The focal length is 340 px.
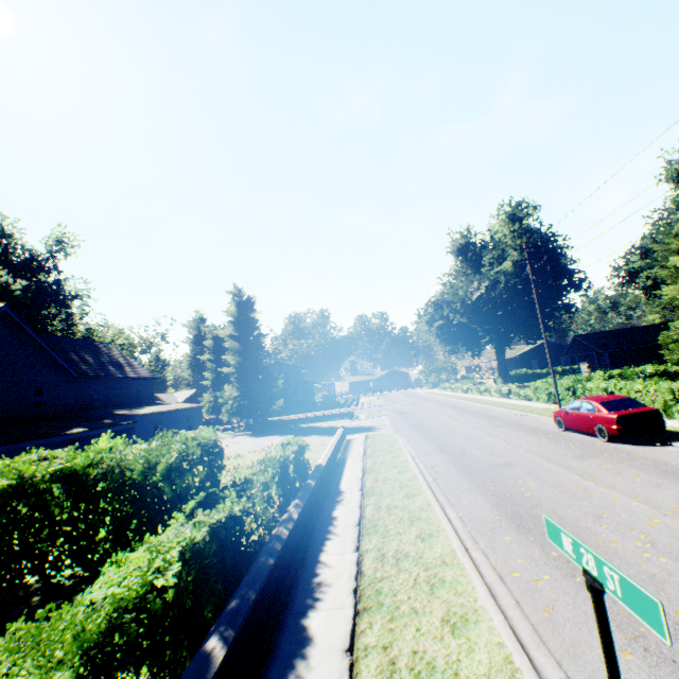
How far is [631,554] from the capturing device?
594cm

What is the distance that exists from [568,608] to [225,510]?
540 centimetres

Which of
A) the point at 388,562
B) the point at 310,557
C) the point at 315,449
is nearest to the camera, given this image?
the point at 388,562

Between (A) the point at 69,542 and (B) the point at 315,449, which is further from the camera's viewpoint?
(B) the point at 315,449

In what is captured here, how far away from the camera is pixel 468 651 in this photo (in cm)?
422

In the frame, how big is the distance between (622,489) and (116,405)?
3320 centimetres

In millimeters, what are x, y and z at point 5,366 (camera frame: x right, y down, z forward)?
(-20747, 1682, 21109)

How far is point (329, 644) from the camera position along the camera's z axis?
15.3ft

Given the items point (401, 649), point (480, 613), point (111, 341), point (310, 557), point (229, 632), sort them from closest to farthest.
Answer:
point (229, 632) → point (401, 649) → point (480, 613) → point (310, 557) → point (111, 341)

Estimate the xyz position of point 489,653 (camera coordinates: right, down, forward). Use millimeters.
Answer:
(1843, 3849, 4168)

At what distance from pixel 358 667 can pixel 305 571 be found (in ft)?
8.63

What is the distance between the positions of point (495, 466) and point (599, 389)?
41.1 feet

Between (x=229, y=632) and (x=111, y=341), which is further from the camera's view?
(x=111, y=341)

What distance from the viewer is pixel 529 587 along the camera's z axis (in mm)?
5457

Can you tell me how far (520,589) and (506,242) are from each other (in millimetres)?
40306

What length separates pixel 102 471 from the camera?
683 cm

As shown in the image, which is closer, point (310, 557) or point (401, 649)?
point (401, 649)

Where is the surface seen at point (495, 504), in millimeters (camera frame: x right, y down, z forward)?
(4080, 4301, 8852)

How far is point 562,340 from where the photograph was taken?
71.4 metres

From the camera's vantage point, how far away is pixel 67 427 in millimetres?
20625

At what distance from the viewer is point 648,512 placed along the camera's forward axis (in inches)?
288

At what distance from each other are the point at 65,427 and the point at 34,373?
17.8 ft

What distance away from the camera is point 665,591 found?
4953 millimetres
